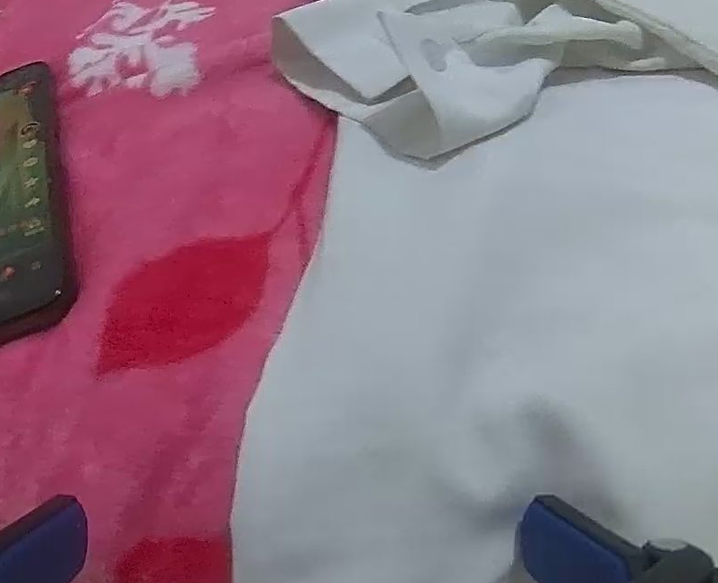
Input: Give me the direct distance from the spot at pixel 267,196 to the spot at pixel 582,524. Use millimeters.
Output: Estimated: 144mm.
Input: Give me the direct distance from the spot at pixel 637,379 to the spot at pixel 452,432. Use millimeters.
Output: Estimated: 50mm.
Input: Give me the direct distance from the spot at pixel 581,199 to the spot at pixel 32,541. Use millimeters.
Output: Estimated: 177mm.
